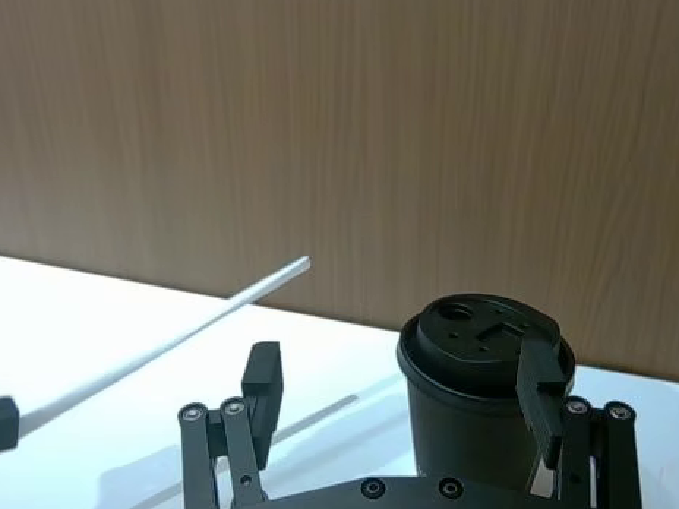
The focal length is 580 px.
| farther from lens, point (512, 438) or point (53, 341) | point (53, 341) |
| point (370, 300) camera depth (millimeters) | 496 |
| camera-to-point (253, 424) distance (millimeters) | 155 |
| point (403, 8) distance from lens (millimeters) | 390 |
| depth reading for point (384, 103) (millimeters) | 422 |
| point (106, 313) depth (millimeters) | 529 |
| straight-line distance point (53, 341) to point (512, 438) (millimeters) | 385 |
